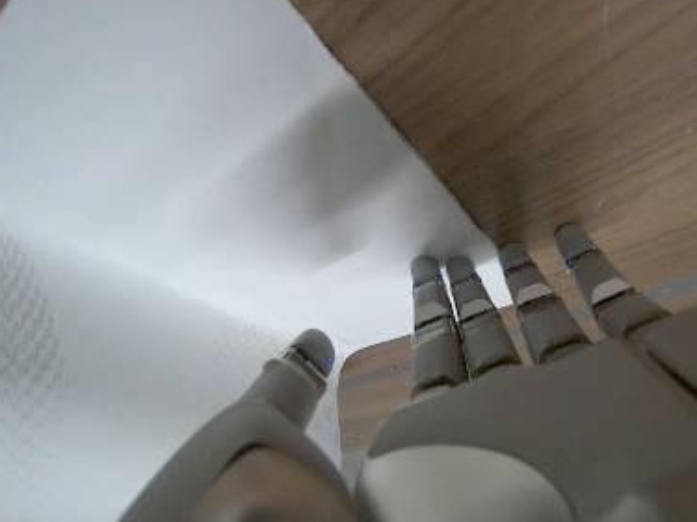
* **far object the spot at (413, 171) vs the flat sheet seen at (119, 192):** flat sheet seen at (119, 192)
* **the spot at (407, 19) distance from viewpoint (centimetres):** 8
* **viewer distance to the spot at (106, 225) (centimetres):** 15
